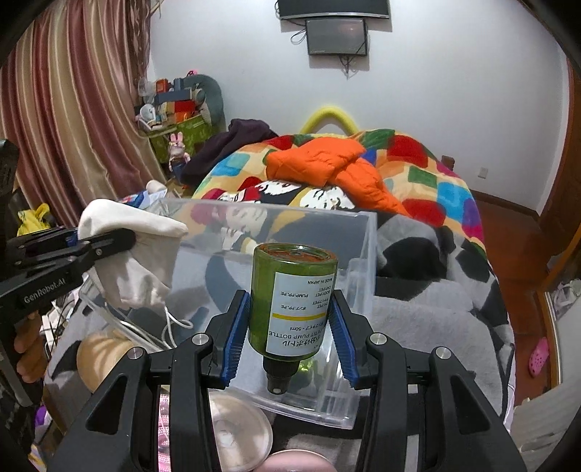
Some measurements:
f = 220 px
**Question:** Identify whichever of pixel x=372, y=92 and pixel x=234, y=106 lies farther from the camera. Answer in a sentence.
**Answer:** Between pixel x=372, y=92 and pixel x=234, y=106, the object deeper in the scene is pixel x=234, y=106.

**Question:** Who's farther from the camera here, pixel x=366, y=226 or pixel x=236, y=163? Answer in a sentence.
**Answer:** Seen from the camera, of pixel x=366, y=226 and pixel x=236, y=163 the further one is pixel x=236, y=163.

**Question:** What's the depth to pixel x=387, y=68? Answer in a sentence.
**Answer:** In camera coordinates, pixel x=387, y=68 has a depth of 3.5 feet.

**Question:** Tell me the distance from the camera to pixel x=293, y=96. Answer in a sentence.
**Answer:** The estimated depth of pixel x=293, y=96 from the camera is 4.7 feet.

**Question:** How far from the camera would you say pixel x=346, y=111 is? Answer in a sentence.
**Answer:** The picture puts pixel x=346, y=111 at a depth of 4.6 feet.

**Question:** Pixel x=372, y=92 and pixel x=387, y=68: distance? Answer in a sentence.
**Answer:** The direct distance between pixel x=372, y=92 and pixel x=387, y=68 works out to 0.7 feet.

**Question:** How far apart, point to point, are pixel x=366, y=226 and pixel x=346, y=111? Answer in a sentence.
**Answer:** The actual distance between pixel x=366, y=226 and pixel x=346, y=111 is close to 5.1 feet.

